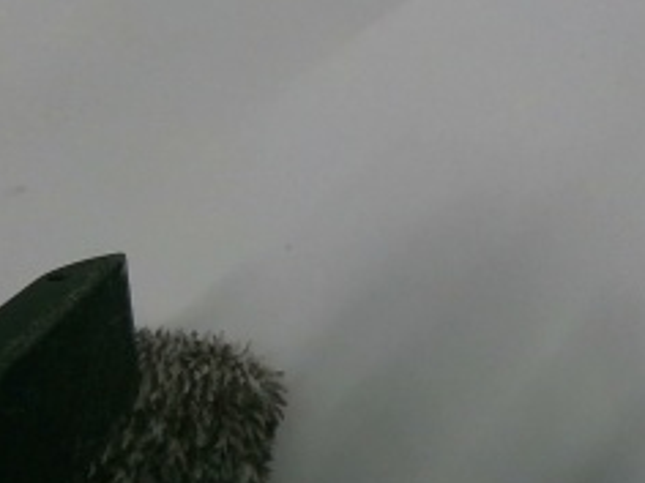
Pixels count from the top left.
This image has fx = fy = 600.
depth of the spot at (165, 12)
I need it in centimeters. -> 21.0 centimeters
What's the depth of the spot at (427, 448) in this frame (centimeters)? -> 12.3 centimeters
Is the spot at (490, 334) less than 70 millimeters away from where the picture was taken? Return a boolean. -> false
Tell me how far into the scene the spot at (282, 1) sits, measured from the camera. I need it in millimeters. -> 206 millimeters
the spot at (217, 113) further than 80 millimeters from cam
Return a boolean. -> true
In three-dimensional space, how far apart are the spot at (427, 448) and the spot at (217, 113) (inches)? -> 4.5 inches
